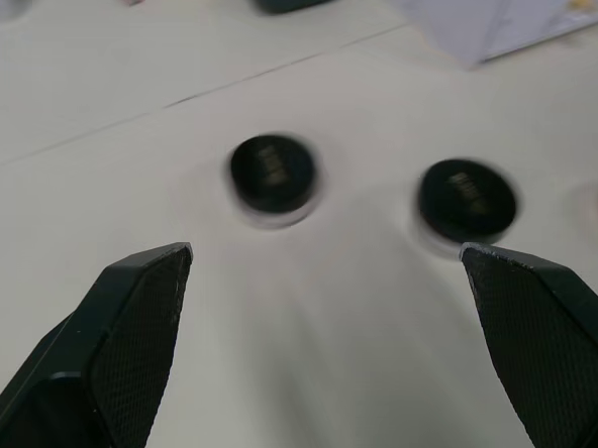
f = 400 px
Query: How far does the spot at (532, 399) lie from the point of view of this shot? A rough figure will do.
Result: around 73 millimetres
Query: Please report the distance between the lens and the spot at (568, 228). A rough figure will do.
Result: around 220 millimetres
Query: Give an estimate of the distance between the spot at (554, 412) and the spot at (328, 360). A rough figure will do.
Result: around 121 millimetres
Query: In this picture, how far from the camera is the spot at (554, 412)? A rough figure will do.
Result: around 68 millimetres
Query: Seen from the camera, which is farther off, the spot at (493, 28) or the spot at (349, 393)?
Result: the spot at (493, 28)
